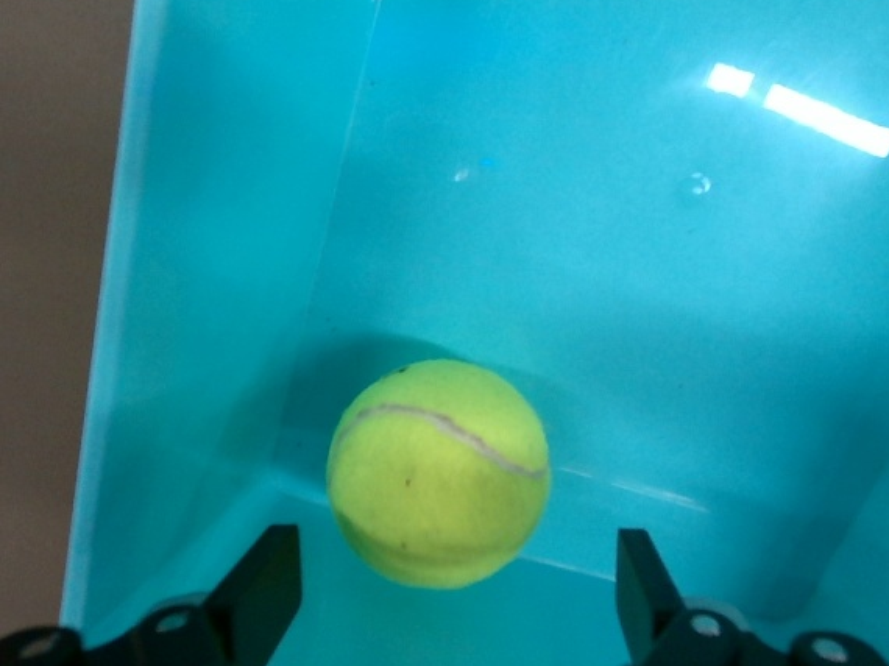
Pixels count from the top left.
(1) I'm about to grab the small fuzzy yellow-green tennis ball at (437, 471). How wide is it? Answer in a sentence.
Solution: The small fuzzy yellow-green tennis ball at (437, 471) is roughly 6.4 centimetres across.
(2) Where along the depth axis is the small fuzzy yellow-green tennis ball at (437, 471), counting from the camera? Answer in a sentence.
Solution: The small fuzzy yellow-green tennis ball at (437, 471) has a depth from the camera of 15.9 centimetres.
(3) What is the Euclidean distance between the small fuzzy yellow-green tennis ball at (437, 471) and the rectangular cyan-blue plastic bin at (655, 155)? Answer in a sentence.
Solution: The 3D distance between the small fuzzy yellow-green tennis ball at (437, 471) and the rectangular cyan-blue plastic bin at (655, 155) comes to 11.6 centimetres.
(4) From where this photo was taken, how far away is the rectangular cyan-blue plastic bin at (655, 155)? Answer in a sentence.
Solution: Measured from the camera, the rectangular cyan-blue plastic bin at (655, 155) is 18.7 centimetres away.
